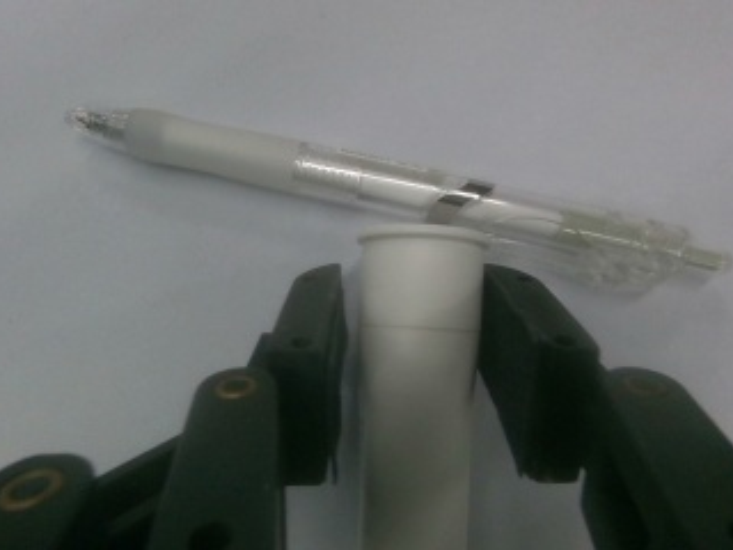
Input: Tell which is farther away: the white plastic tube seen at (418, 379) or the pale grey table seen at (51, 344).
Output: pale grey table
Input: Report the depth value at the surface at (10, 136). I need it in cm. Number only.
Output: 11.6
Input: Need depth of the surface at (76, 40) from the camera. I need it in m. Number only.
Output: 0.119
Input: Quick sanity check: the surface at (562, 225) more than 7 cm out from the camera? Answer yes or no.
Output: yes
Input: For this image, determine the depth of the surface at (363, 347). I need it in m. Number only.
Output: 0.086
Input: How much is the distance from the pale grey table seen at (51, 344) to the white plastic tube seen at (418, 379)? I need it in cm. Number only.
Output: 8.5
